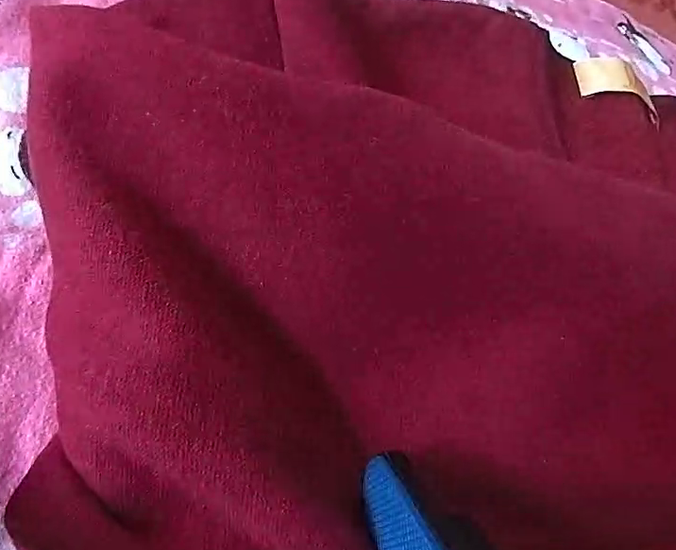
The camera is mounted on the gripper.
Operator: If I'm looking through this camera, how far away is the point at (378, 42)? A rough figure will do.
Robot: 177 mm
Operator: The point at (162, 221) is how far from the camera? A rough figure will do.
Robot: 116 mm
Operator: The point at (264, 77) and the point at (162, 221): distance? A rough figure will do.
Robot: 42 mm
